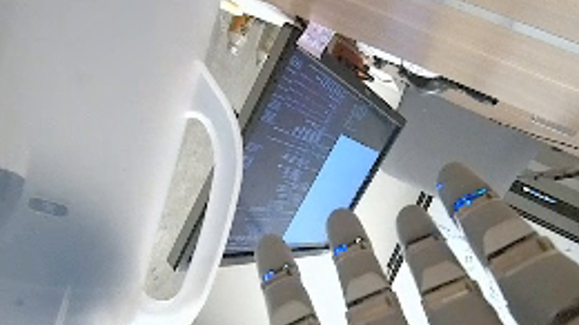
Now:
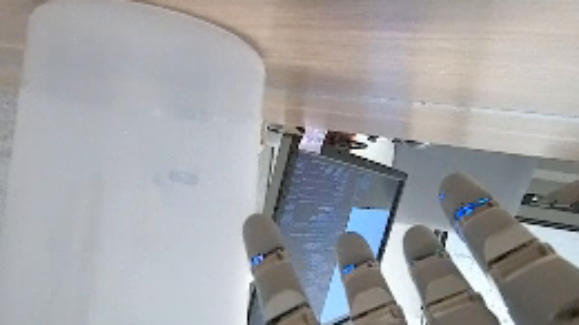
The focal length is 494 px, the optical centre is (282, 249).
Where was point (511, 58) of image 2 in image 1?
out of view
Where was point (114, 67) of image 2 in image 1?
out of view
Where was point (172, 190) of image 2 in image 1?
out of view
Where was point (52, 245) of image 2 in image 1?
out of view
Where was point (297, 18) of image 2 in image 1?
out of view
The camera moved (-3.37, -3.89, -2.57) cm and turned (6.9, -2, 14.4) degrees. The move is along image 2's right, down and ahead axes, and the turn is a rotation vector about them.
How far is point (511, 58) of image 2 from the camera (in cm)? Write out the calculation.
In image 1: out of view, so can't triangulate
Estimated depth ≈ 23.1 cm
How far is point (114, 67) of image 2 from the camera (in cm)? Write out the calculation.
In image 1: out of view, so can't triangulate
Estimated depth ≈ 23.8 cm
